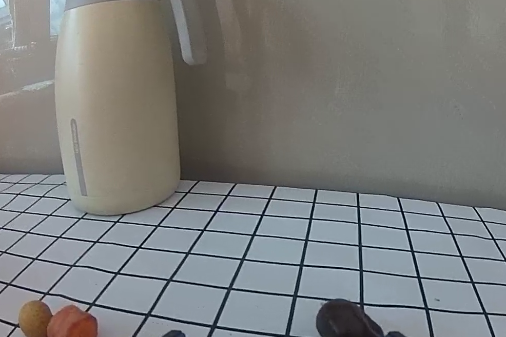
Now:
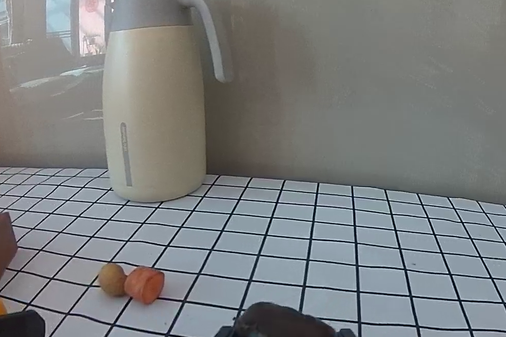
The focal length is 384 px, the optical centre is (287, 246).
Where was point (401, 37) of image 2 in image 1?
[416, 12]
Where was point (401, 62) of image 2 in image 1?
[416, 42]
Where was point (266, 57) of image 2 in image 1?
[252, 38]
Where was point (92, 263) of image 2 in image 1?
[27, 294]
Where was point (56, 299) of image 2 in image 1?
out of view
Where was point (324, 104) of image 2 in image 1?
[323, 94]
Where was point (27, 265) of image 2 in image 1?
out of view
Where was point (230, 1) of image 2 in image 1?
out of view
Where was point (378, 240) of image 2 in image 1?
[391, 266]
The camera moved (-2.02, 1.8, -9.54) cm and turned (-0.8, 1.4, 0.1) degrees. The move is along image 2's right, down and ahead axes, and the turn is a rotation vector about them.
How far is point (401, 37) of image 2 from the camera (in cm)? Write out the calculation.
Same point in image 1: (416, 12)
Lens distortion: too large to triangulate
Depth ≈ 43.7 cm
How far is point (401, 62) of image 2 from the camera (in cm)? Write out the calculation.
Same point in image 1: (416, 42)
Lens distortion: too large to triangulate
Depth ≈ 45.5 cm
